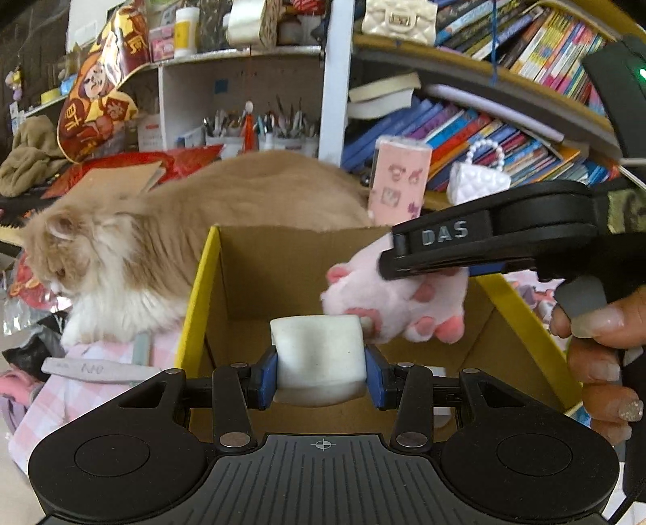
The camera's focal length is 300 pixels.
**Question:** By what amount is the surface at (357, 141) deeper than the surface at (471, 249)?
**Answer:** roughly 45.1 centimetres

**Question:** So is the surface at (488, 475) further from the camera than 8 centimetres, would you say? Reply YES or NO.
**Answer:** NO

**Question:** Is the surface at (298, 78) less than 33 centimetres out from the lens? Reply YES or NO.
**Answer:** NO

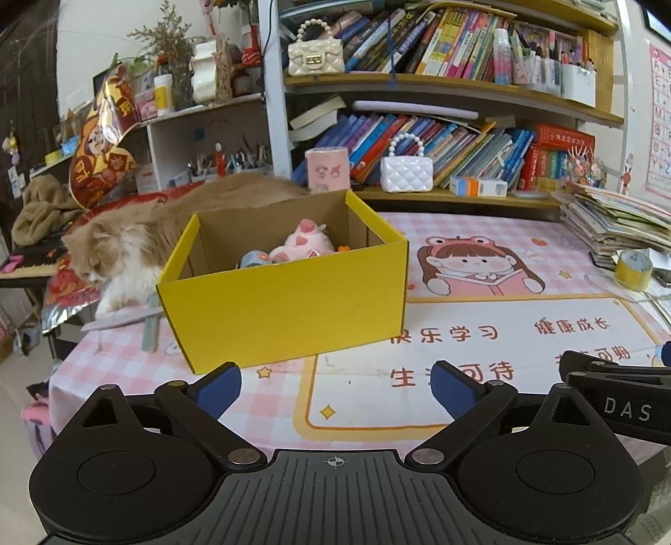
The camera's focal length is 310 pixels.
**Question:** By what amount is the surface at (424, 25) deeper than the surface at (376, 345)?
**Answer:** roughly 18.5 centimetres

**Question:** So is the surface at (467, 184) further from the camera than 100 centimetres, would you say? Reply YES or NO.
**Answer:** NO

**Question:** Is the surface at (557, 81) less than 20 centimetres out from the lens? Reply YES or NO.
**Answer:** NO

